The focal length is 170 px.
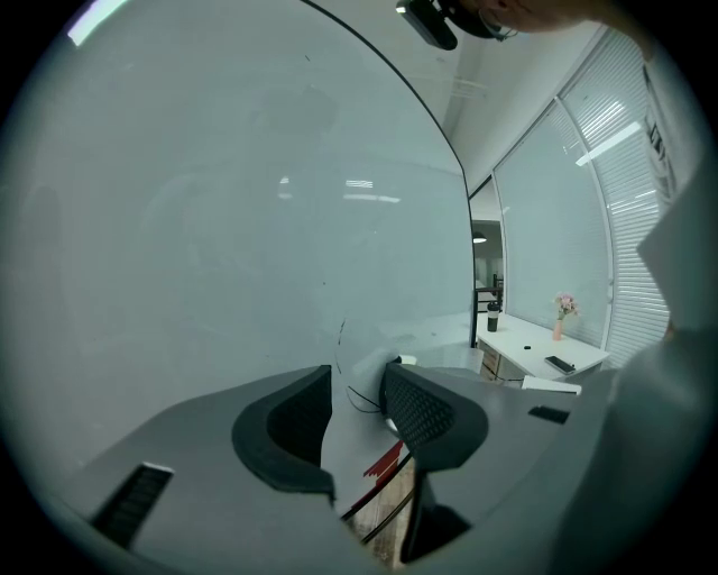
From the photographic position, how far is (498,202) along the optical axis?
1.35 metres

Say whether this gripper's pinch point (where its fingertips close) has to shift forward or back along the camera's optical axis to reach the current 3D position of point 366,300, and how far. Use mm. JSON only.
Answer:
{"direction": "forward", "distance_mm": 53}

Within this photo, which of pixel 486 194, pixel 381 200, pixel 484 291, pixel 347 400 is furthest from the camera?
pixel 484 291

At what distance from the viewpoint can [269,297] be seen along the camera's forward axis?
0.327 ft

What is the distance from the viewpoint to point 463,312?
502 mm

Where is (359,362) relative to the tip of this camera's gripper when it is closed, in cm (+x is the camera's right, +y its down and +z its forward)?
(-0.7, 2.1, 4.7)

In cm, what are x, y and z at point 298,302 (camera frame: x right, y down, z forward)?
(-4.2, 1.2, 11.5)

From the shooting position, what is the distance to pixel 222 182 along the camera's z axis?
0.241 feet

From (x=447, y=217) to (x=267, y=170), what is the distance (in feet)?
1.30

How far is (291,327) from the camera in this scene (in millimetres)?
110

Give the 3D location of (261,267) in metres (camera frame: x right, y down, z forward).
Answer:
(-0.059, -0.011, 0.095)

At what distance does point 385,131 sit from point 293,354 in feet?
0.94

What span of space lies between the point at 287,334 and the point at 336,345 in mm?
45

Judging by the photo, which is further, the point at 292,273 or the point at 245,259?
the point at 292,273

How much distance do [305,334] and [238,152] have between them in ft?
0.43

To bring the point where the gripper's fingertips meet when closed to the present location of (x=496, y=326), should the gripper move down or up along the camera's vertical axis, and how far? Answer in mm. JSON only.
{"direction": "down", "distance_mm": 233}

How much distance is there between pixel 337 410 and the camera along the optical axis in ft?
0.45

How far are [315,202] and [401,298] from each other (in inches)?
5.80

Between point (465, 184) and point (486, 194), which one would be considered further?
point (486, 194)

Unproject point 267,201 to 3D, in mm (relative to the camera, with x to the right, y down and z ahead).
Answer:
(-59, -55, 95)

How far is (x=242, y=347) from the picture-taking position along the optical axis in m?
0.09

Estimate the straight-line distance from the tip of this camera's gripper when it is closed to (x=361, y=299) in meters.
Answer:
0.06

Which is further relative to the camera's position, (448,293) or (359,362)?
(448,293)

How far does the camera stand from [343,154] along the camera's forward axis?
13.7cm

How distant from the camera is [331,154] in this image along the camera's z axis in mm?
128

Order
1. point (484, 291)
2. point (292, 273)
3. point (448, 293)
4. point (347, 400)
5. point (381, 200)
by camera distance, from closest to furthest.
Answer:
point (292, 273) < point (347, 400) < point (381, 200) < point (448, 293) < point (484, 291)

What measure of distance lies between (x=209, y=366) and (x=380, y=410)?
19.2 cm
